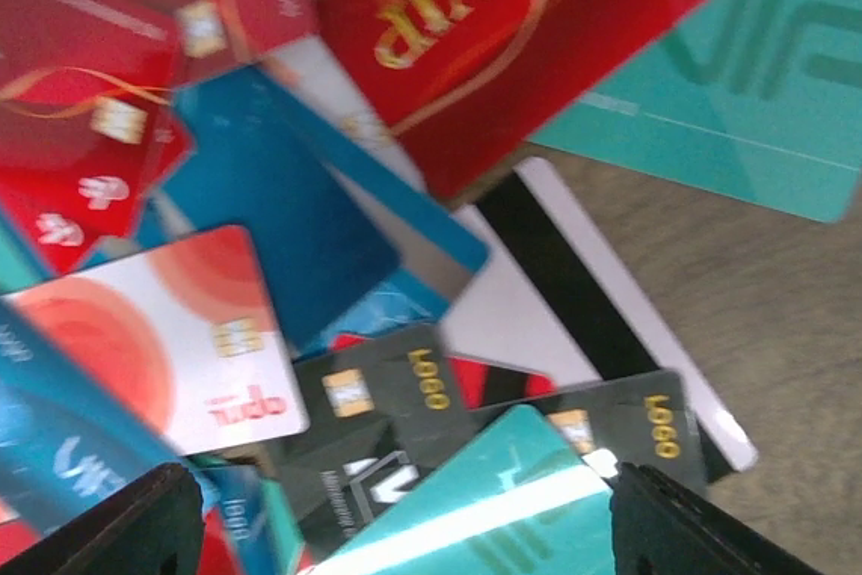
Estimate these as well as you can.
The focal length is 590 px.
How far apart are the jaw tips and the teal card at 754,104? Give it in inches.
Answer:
4
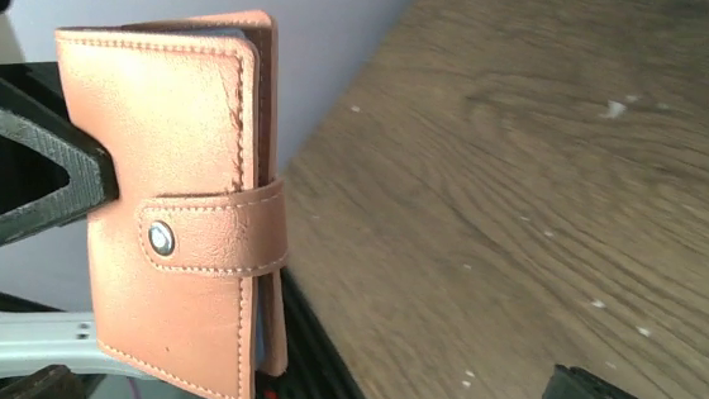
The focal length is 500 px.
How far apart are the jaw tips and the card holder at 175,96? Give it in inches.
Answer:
3
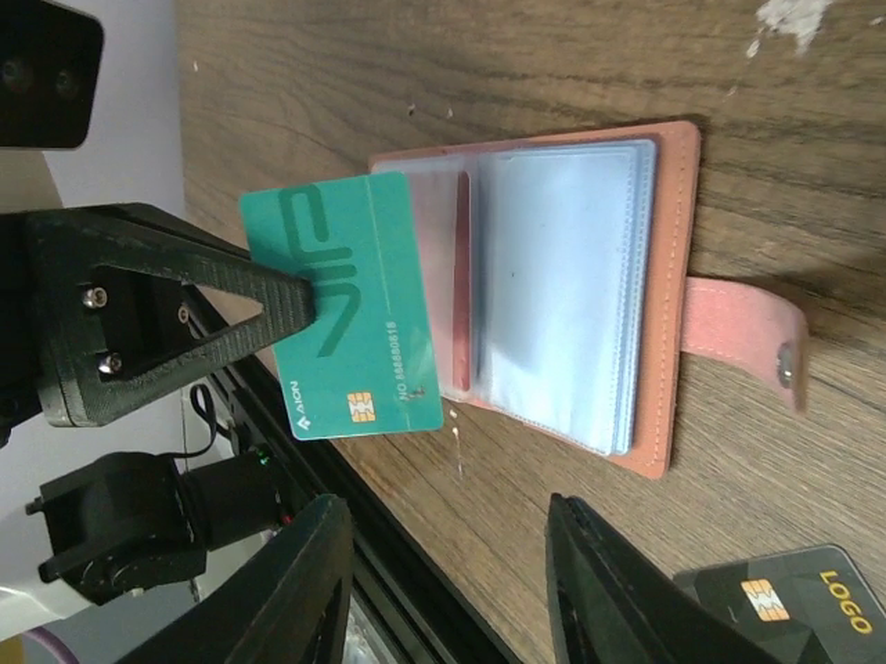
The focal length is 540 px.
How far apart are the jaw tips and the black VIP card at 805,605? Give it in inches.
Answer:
4
